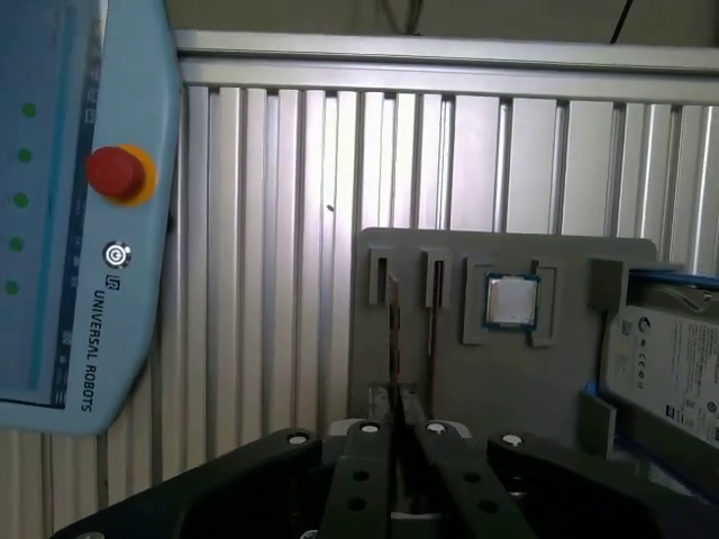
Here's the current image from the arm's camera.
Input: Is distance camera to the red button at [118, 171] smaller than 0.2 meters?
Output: Nope.
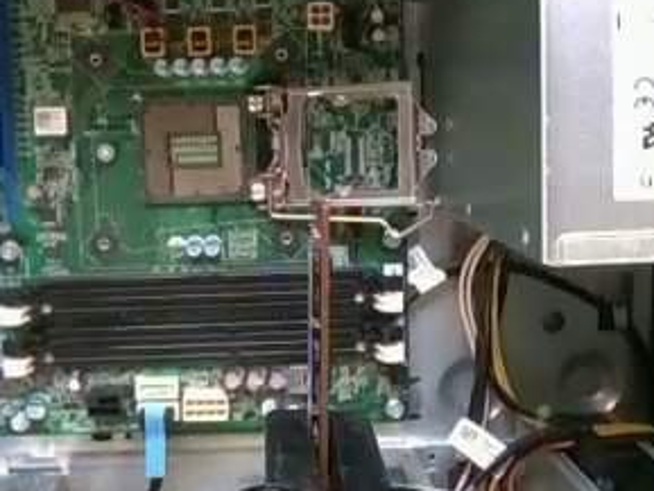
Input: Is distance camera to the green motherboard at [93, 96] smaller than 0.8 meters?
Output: Yep.
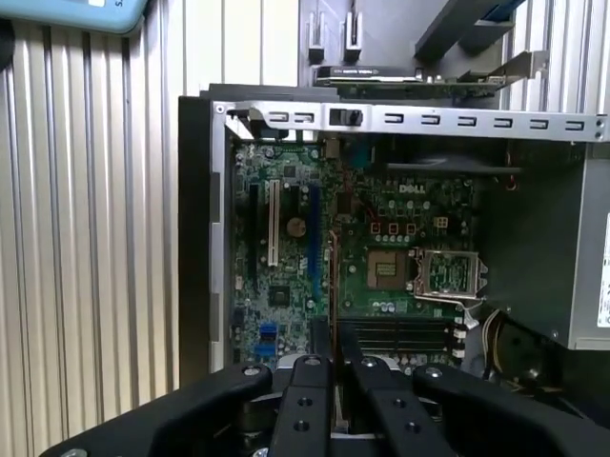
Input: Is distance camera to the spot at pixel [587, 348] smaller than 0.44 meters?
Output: Yep.
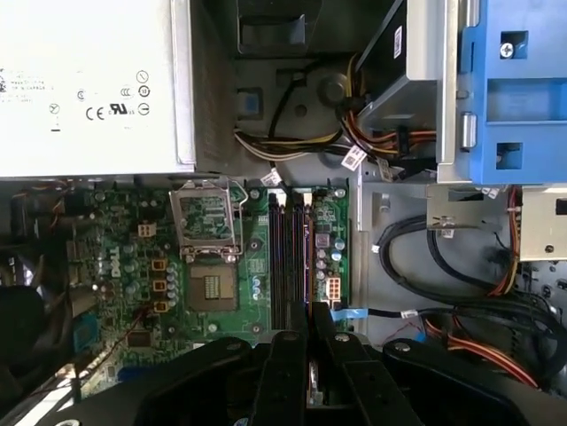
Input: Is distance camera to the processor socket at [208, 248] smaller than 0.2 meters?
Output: Nope.
